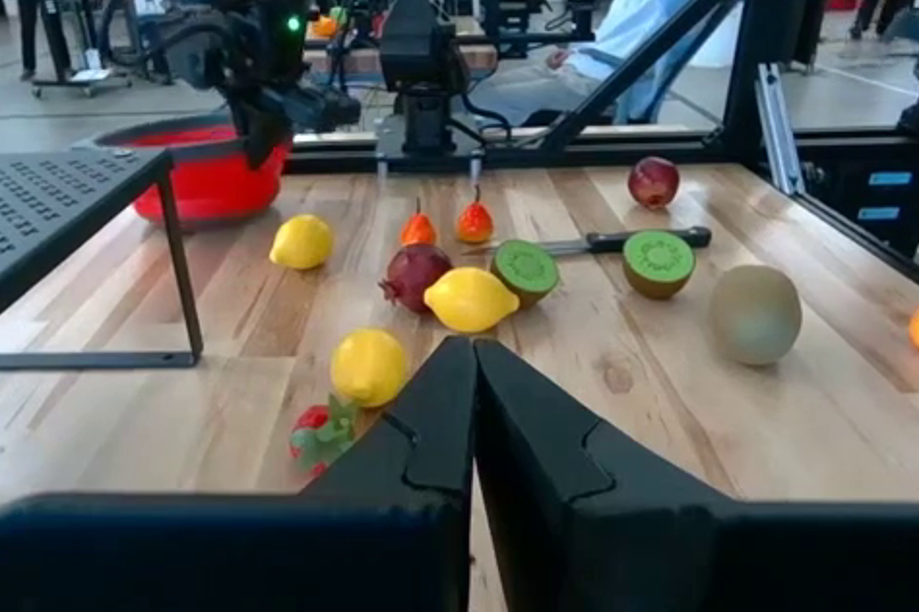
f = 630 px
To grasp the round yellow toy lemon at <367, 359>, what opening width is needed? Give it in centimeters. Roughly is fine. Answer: 4
